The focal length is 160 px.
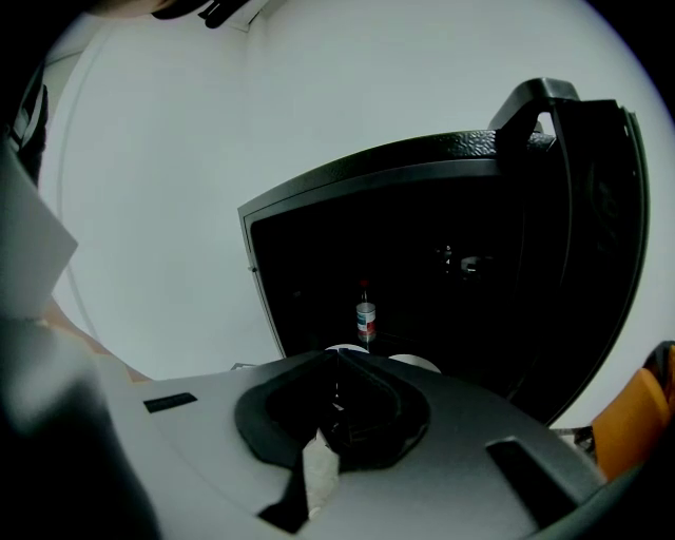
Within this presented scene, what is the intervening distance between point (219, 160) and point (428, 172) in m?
0.86

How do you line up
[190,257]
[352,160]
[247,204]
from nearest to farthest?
[352,160] → [247,204] → [190,257]

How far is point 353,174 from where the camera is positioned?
0.12 m

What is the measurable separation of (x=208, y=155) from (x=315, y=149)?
1.647 feet

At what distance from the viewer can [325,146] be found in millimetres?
455

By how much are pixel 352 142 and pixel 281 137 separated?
35.4 cm

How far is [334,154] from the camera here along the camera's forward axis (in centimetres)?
44.9

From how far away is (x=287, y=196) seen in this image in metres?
0.17

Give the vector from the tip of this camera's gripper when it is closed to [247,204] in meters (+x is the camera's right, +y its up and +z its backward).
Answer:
(-0.135, 0.158, -0.113)

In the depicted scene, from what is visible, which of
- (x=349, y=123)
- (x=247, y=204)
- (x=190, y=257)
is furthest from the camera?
(x=190, y=257)

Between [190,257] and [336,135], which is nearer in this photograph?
[336,135]

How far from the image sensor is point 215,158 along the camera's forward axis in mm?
522

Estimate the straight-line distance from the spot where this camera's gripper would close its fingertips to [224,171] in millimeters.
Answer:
853

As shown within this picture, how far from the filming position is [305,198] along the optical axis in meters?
0.15

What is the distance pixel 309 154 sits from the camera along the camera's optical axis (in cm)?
49.6

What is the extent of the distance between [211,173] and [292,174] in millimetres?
382

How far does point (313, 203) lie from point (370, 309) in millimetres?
394

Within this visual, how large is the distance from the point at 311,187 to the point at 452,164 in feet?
0.40

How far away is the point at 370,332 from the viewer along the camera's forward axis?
489 mm

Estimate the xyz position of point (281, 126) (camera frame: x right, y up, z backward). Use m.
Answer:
(-0.241, 0.612, -0.513)

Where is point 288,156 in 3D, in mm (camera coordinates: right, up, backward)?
(-200, 459, -545)

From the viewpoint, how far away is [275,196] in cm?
17.7

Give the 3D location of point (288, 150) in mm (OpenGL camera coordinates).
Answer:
(-199, 484, -535)

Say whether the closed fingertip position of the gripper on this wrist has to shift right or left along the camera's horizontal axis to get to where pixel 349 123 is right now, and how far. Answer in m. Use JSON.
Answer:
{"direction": "right", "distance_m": 0.042}

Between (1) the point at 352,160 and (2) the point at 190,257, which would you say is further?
(2) the point at 190,257
